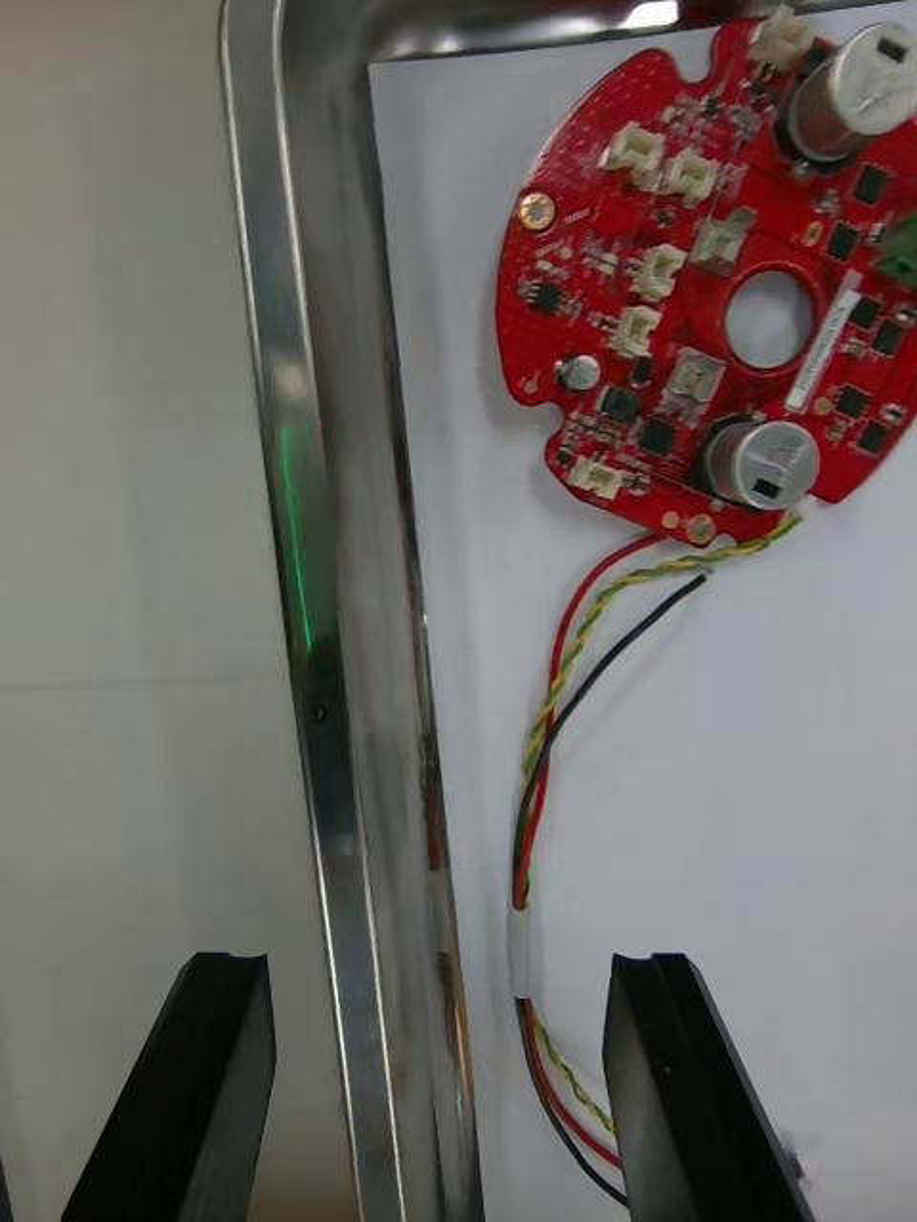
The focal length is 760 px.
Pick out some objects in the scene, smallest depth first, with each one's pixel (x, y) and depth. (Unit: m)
1. metal tray: [306, 168], 0.134 m
2. red circuit board: [631, 438], 0.149 m
3. colored wire bundle: [549, 724], 0.173 m

